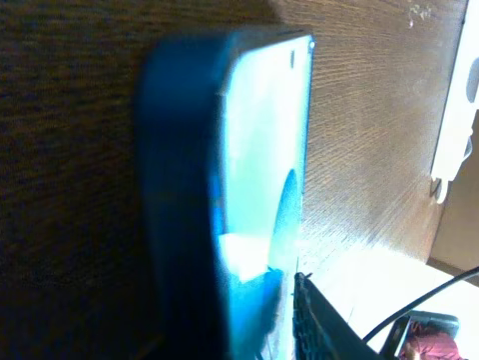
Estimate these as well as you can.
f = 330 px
tool tip to the strip located at (466, 90) along axis: 0.265 meters
pre-approach TCP alignment for the strip located at (466, 90): right by 0.209 meters / up by 0.010 meters
the phone located at (261, 150) distance (gripper tips): 0.047 meters
